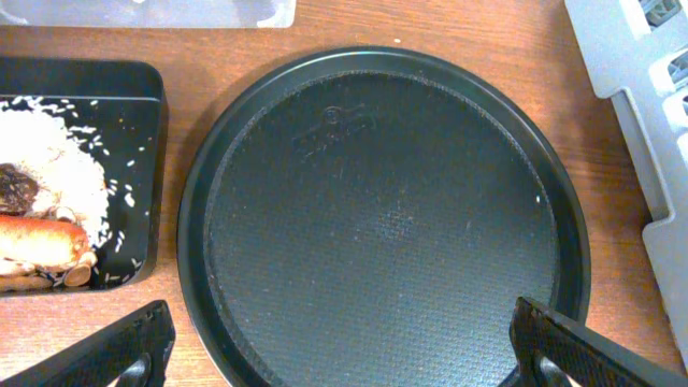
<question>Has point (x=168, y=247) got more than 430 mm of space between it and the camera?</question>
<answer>no</answer>
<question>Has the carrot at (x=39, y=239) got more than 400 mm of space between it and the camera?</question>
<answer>no</answer>
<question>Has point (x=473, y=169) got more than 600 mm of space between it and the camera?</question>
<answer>no</answer>
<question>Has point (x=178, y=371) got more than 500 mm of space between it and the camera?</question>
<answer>no</answer>
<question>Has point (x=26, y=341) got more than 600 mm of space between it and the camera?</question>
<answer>no</answer>
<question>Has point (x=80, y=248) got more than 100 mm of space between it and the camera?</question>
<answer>yes</answer>
